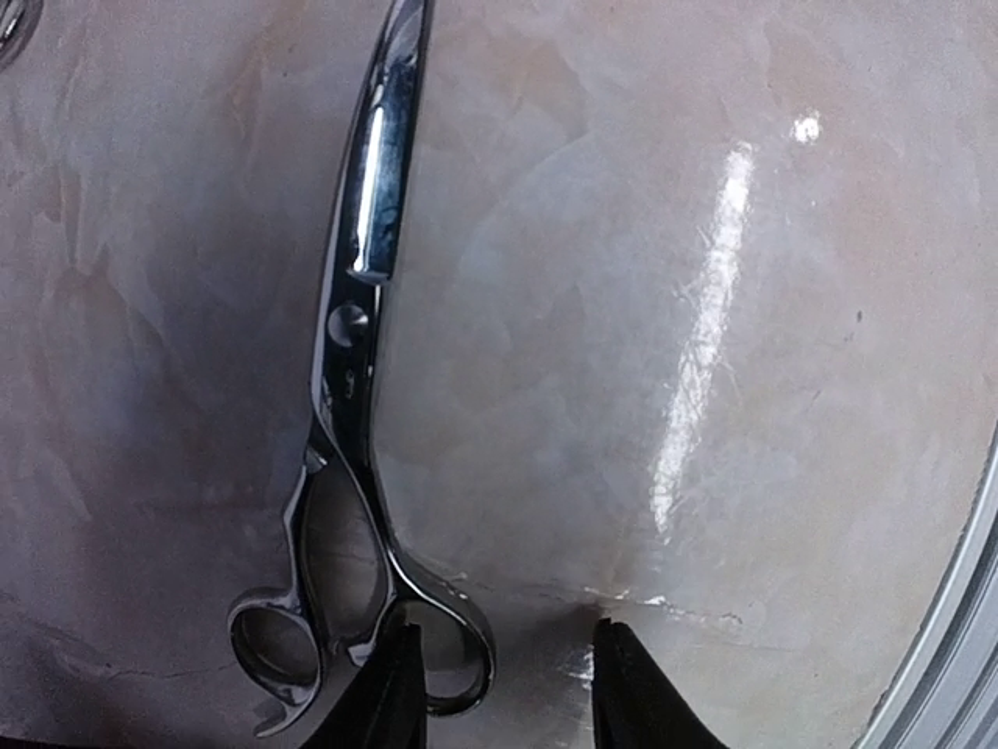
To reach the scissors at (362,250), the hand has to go left.
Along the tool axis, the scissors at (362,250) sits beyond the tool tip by 0.028 m.
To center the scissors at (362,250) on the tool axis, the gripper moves 0.025 m left and 0.066 m up.
